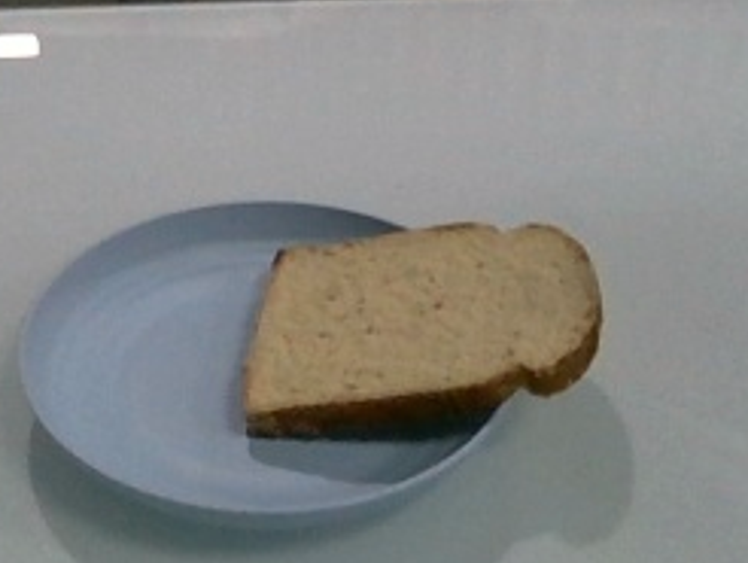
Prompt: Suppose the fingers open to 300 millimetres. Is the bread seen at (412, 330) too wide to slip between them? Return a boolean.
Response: False

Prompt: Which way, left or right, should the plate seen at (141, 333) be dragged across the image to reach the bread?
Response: Right

